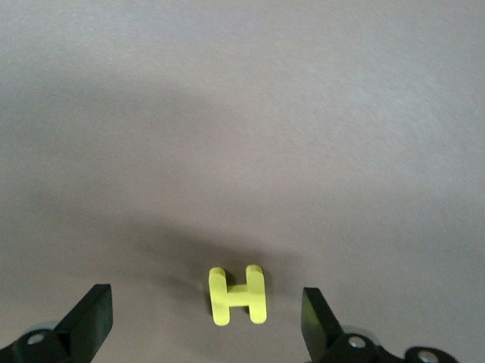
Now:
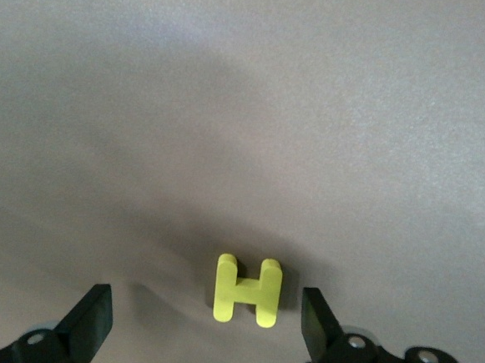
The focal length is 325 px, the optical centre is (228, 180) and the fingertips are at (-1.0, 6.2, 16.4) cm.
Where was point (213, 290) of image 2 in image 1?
[209, 298]
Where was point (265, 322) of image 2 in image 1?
[258, 319]
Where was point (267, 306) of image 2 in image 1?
[258, 305]
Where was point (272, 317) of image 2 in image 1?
[263, 313]
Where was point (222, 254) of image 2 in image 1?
[211, 268]
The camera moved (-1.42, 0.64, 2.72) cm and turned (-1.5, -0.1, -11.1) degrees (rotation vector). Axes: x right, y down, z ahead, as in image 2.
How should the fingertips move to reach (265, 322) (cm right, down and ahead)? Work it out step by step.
Match in image 1: (258, 319)
Lens distortion: small
Corrected for the turn = (258, 319) rotated by (1.5, 0.1, 11.1) degrees = (232, 312)
Parallax in x = 232 - 265 = -33 px
Pixels from centre = 232 - 228 = 4 px
Depth = (focal length * move right - pixels from centre * move ahead) / parallax = (325 * (-1.42) - 4 * 2.72) / (-33) = (-461.5 - 10.88) / (-33) = -472.38 / (-33) = 14.3 cm
Right of the camera = (x - centre x) * depth / focal length = (265 - 228) * 14.3 / 325 = 1.6 cm
Down from the camera = (y - centre y) * depth / focal length = (322 - 180) * 14.3 / 325 = 6.2 cm
Offset = (right, down, depth) - fingertips = (1.6, 6.2, 14.3) - (-1.0, 6.2, 16.4) = (2.6, 0.0, -2.1) cm
If I closed now, would that point be between the fingertips? maybe
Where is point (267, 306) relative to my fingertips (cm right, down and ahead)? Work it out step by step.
Match in image 1: (258, 305)
Lens distortion: small
Corrected for the turn = (258, 305) rotated by (1.5, 0.1, 11.1) degrees = (235, 299)
Parallax in x = 235 - 267 = -32 px
Pixels from centre = 235 - 228 = 7 px
Depth = (focal length * move right - pixels from centre * move ahead) / parallax = (325 * (-1.42) - 7 * 2.72) / (-32) = (-461.5 - 19.04) / (-32) = -480.54 / (-32) = 15.0 cm
Right of the camera = (x - centre x) * depth / focal length = (267 - 228) * 15.0 / 325 = 1.8 cm
Down from the camera = (y - centre y) * depth / focal length = (306 - 180) * 15.0 / 325 = 5.8 cm
Offset = (right, down, depth) - fingertips = (1.8, 5.8, 15.0) - (-1.0, 6.2, 16.4) = (2.8, -0.4, -1.4) cm
If I closed now, would that point be between the fingertips? maybe
